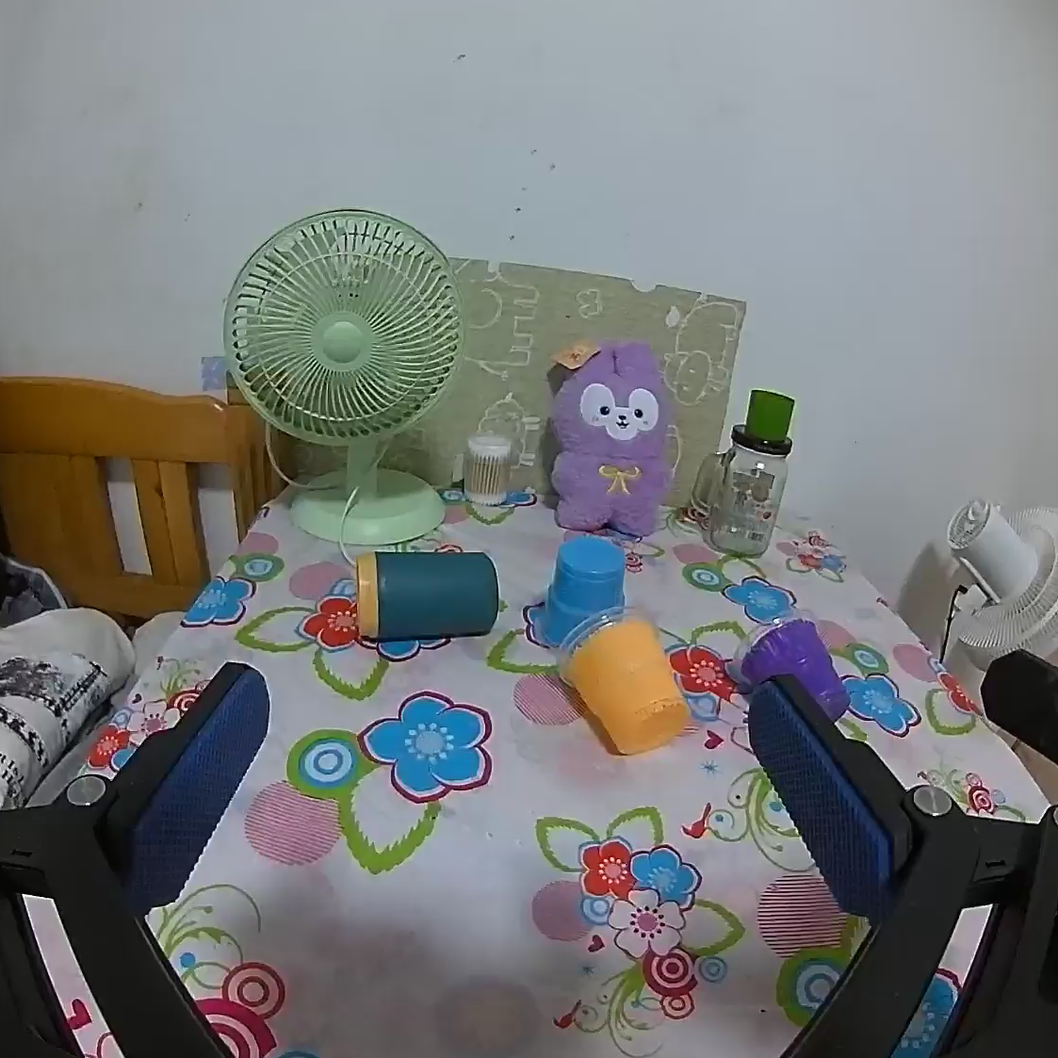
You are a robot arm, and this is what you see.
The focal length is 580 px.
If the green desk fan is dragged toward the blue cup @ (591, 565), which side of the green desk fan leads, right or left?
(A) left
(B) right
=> (B)
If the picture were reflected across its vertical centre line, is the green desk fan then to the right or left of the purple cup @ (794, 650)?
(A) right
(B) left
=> (A)
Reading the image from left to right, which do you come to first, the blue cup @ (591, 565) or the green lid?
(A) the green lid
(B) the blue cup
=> (B)
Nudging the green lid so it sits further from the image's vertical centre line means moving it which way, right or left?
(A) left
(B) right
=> (B)
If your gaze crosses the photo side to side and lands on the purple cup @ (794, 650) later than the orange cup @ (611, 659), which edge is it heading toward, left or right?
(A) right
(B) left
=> (A)
